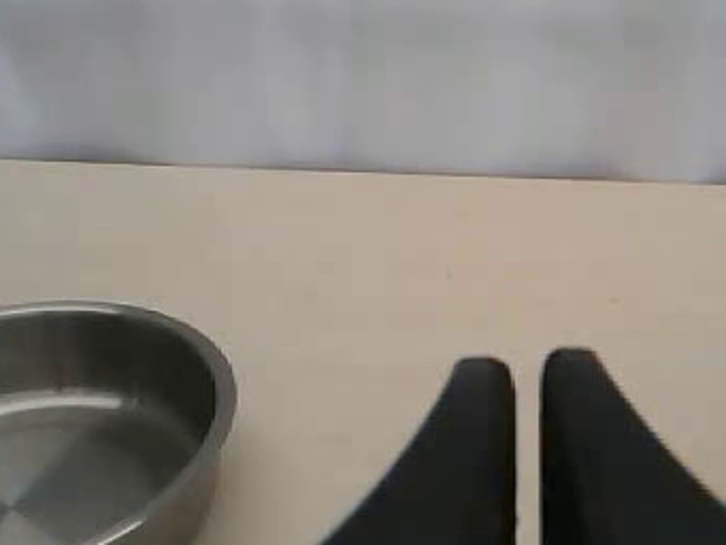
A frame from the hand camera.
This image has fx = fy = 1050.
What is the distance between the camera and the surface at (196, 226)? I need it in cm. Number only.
66.9
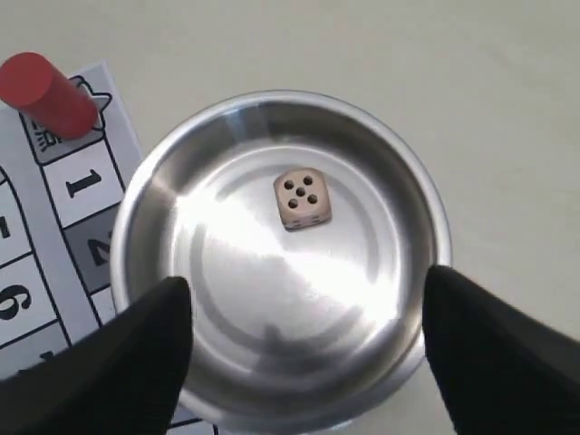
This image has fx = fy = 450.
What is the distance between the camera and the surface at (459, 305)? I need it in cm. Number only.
9.8
